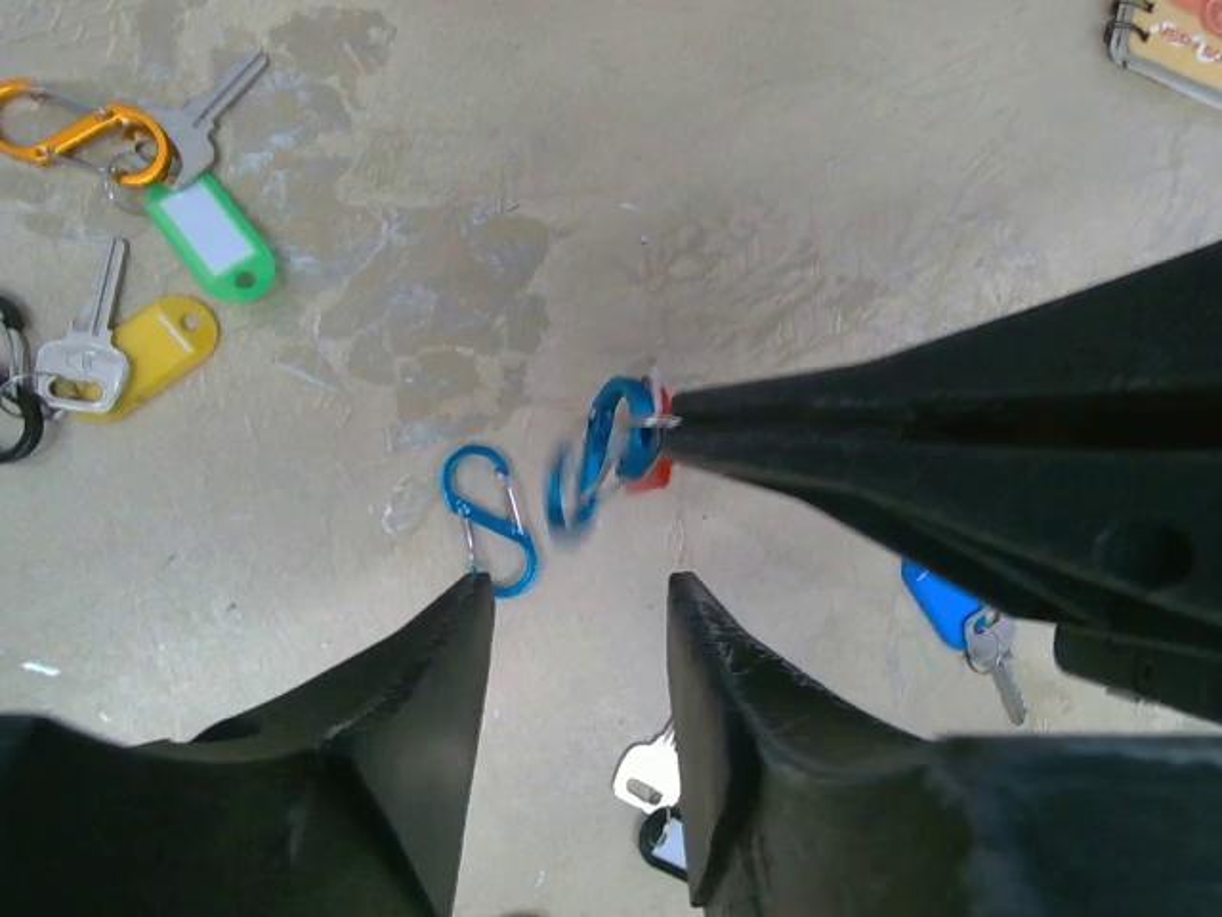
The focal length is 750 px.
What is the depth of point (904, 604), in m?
0.29
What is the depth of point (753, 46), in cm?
27.5
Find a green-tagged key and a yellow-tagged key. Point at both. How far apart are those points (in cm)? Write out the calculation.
Green-tagged key: pixel (201, 220), depth ≈ 22.3 cm
Yellow-tagged key: pixel (172, 335), depth ≈ 22.3 cm
Offset in the image plane ≈ 3.6 cm
Depth offset = 22.3 − 22.3 = 0.0 cm
Total distance = √(offset in the image plane² + depth offset²) = √(3.6² + 0.0²) = 3.6 cm
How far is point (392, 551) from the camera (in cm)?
24.1
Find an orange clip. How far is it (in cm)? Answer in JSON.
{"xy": [104, 119], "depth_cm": 21.7}
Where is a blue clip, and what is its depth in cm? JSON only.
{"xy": [472, 514], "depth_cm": 24.3}
